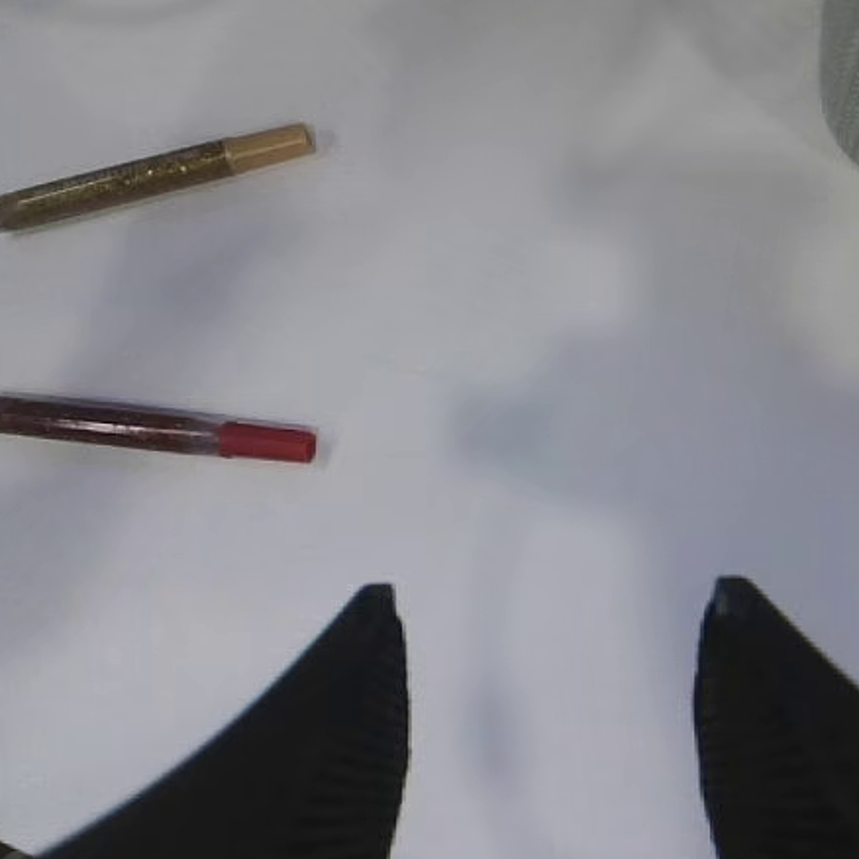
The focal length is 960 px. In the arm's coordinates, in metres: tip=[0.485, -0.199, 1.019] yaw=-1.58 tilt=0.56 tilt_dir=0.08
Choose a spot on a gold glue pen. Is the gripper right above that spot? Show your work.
Gold glue pen: pixel (187, 167)
Where the gripper would land: (567, 558)
Error right in the picture ≈ -0.149 m
Error up in the picture ≈ 0.154 m
Picture right, in the arm's axes = (cos(yaw), sin(yaw)) = (cos(-1.58), sin(-1.58)) = (-0.009, -1.000)
Picture up, in the arm's axes = (-sin(yaw), cos(yaw)) = (1.000, -0.009)
Move = error right · picture right + error up · picture up = -0.149 · (-0.009, -1.000) + 0.154 · (1.000, -0.009) = (0.155, 0.148) m
Target = tip + move = (0.485, -0.199) + (0.155, 0.148) = (0.640, -0.051) m
Distance to move = √(0.155² + 0.148²) = 0.214 m
Lined up (within 0.02 m)? 0.214 ≥ 0.02, so no
